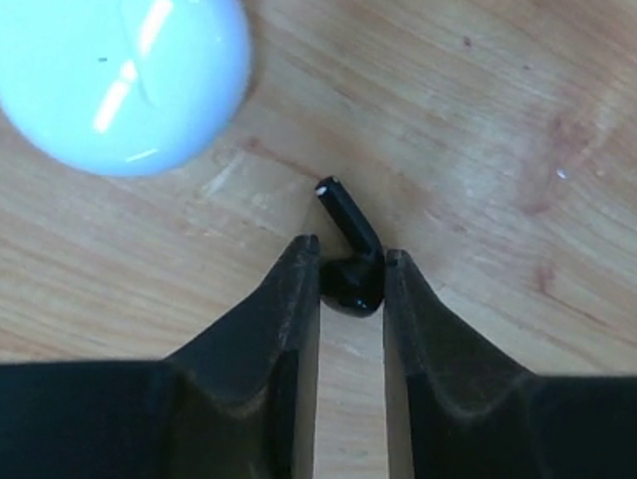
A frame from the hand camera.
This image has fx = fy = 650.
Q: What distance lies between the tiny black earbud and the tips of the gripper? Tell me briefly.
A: Around 0.012 meters, I'd say.
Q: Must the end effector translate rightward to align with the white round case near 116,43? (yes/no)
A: No.
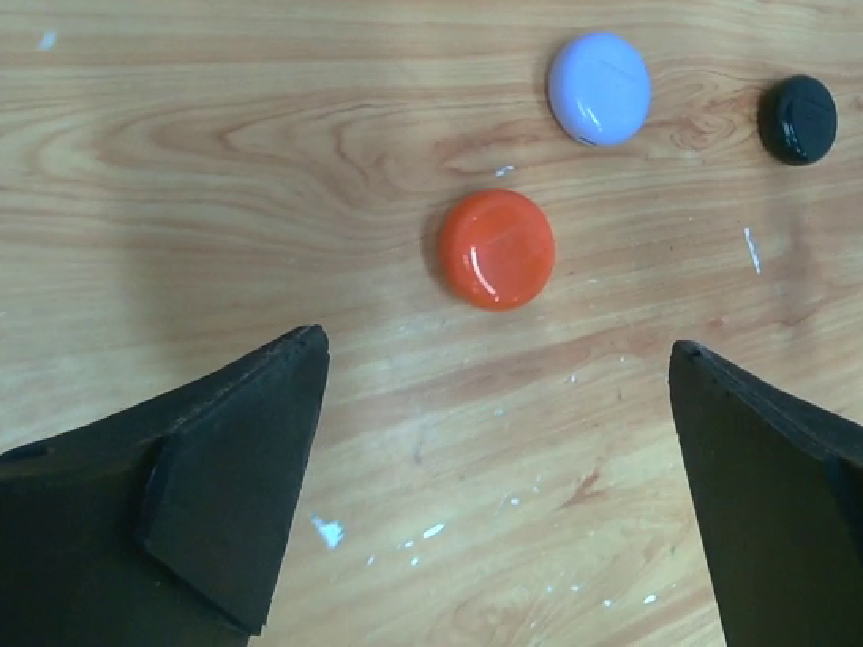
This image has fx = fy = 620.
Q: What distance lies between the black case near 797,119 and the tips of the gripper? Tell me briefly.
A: Around 0.260 meters, I'd say.
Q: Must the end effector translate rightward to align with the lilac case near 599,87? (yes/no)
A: Yes.
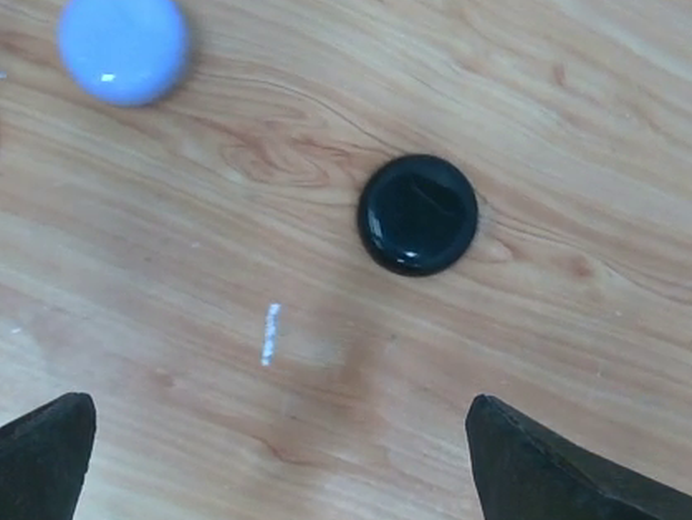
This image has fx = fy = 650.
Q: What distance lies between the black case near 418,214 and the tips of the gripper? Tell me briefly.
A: Around 0.132 meters, I'd say.
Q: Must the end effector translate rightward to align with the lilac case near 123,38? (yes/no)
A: No.
